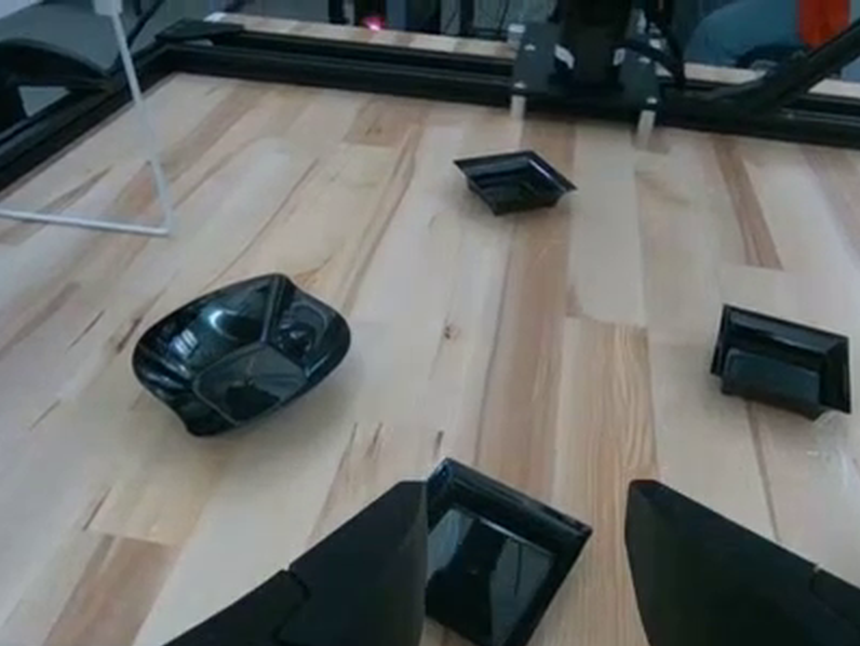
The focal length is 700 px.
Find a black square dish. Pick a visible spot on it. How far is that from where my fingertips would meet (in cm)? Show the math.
Where the fingertips would meet: pixel (531, 517), depth ≈ 11.0 cm
Black square dish: pixel (502, 541), depth ≈ 25.2 cm
Forward = object depth - fingertip depth = 25.2 - 11.0 = 14.2 cm
Right of the fingertips ≈ 0.3 cm
Down from the fingertips ≈ 3.3 cm
Total distance = √(forward² + right² + down²) = √(14.2² + 0.3² + 3.3²) = 14.6 cm
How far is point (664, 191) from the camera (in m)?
0.493
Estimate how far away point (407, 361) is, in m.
0.338
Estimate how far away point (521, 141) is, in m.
0.544
